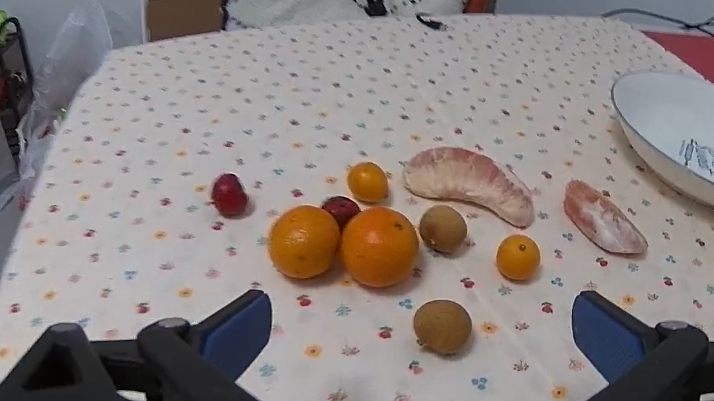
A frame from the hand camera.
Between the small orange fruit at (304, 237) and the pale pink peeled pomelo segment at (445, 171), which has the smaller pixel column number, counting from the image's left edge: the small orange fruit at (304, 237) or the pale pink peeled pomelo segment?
the small orange fruit
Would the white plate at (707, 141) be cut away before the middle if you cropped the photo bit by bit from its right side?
yes
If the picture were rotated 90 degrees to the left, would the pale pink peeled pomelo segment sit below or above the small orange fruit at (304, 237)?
above
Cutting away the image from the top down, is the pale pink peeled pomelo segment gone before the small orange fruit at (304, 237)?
yes
